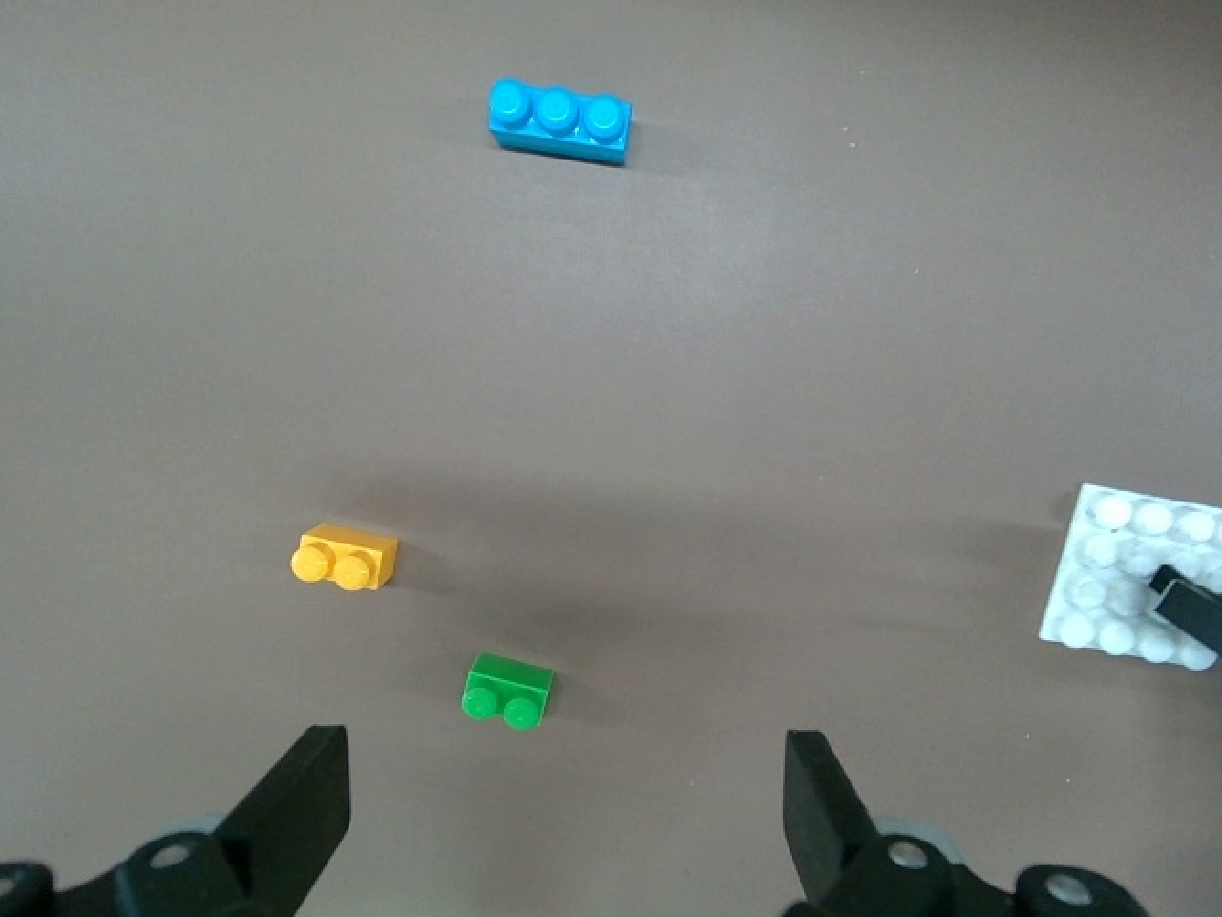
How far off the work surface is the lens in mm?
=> 565 millimeters
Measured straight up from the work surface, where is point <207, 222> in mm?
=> 0 millimeters
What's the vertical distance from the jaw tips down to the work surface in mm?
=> 413 millimeters
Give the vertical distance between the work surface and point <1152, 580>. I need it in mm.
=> 25 millimeters
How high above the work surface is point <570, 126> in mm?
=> 42 millimeters
